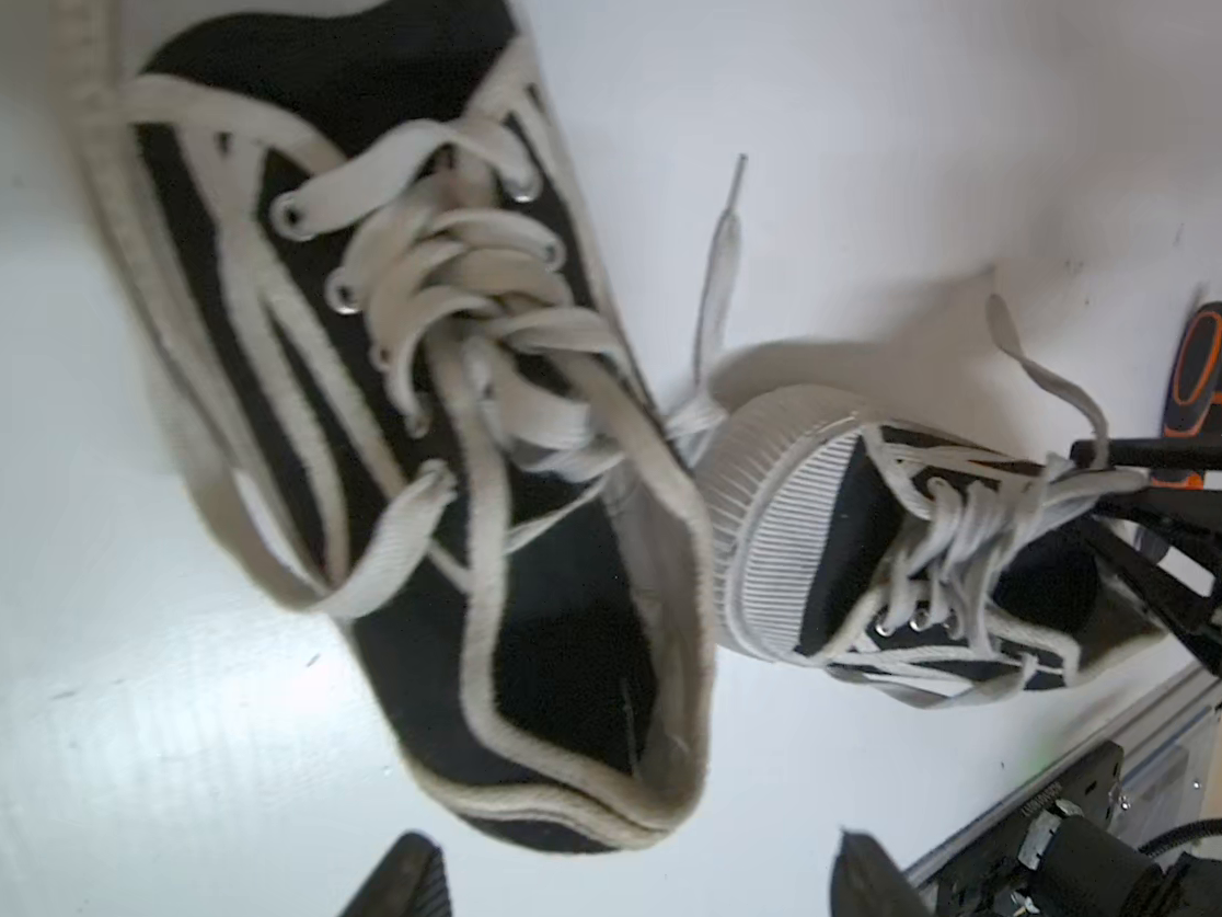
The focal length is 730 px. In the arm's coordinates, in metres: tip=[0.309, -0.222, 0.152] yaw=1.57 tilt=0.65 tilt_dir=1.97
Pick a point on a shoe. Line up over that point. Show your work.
Shoe: at (332, 182)
Going straight down, the gripper lands at: (445, 652)
Error right in the image ~ -0.011 m
Error up in the image ~ 0.087 m
Image right, in the arm's axes = (cos(yaw), sin(yaw)) = (cos(1.57), sin(1.57)) = (0.001, 1.000)
Image up, in the arm's axes = (-sin(yaw), cos(yaw)) = (-1.000, 0.001)
Move = error right * image right + error up * image up = -0.011 * (0.001, 1.000) + 0.087 * (-1.000, 0.001) = (-0.087, -0.011) m
Target = tip + move = (0.309, -0.222) + (-0.087, -0.011) = (0.222, -0.233) m
Length of the move = sqrt((-0.087)**2 + (-0.011)**2) = 0.088 m
Already lined up (within 0.02 m)? 0.088 >= 0.02, so no
